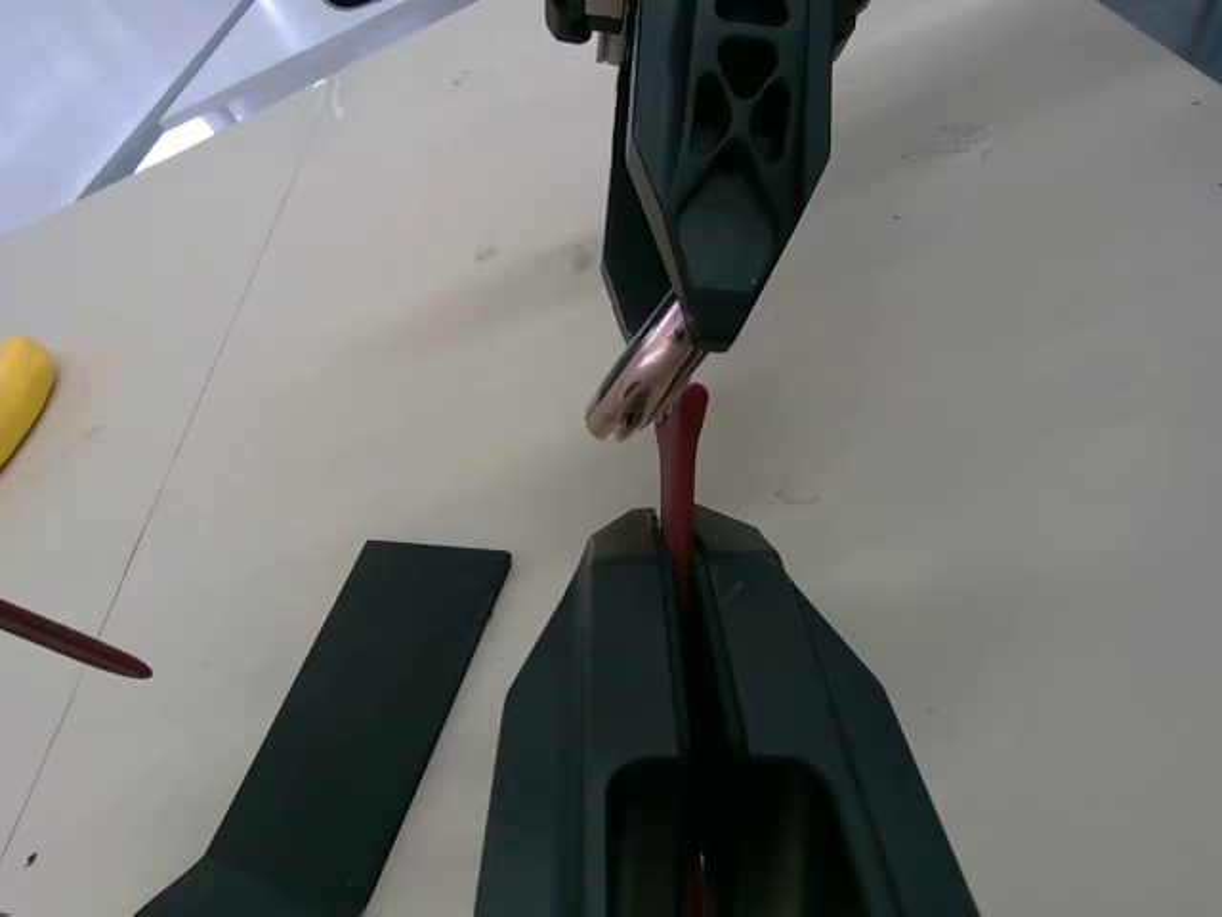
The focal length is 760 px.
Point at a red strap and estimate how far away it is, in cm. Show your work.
Location: (676, 469)
Endpoints: (670, 554), (683, 388)
Size in the image = √((683 − 670)² + (554 − 388)²) = 167 px
Real size ≈ 1.8 cm
Depth = focal length × real size / size in the image = 760 × 1.8 / 167 = 8.2 cm
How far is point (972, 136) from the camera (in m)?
0.247
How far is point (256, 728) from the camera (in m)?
0.216
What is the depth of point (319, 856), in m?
0.183
